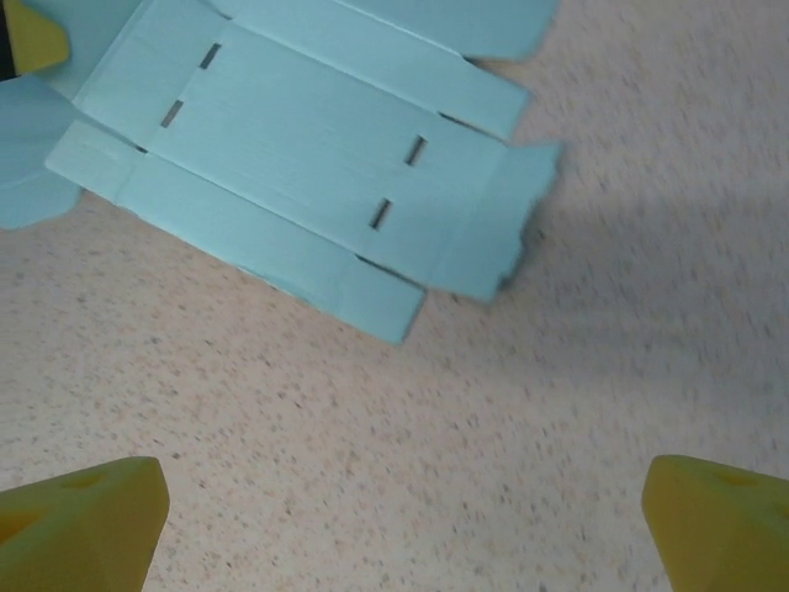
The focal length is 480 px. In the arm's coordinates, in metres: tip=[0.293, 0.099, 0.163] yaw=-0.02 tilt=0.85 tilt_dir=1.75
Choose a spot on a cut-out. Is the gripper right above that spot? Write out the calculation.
Cut-out: at (170, 116)
Going straight down, the gripper lands at: (472, 483)
Offset right in the picture: about -0.166 m
Offset up in the picture: about 0.214 m
Picture right, in the arm's axes = (cos(yaw), sin(yaw)) = (cos(-0.02), sin(-0.02)) = (1.000, -0.020)
Picture up, in the arm's axes = (-sin(yaw), cos(yaw)) = (0.020, 1.000)
Move = offset right * picture right + offset up * picture up = -0.166 * (1.000, -0.020) + 0.214 * (0.020, 1.000) = (-0.162, 0.217) m
Target = tip + move = (0.293, 0.099) + (-0.162, 0.217) = (0.131, 0.316) m
Length of the move = sqrt((-0.162)^2 + 0.217^2) = 0.271 m
Lined up (within 0.02 m)? 0.271 >= 0.02, so no
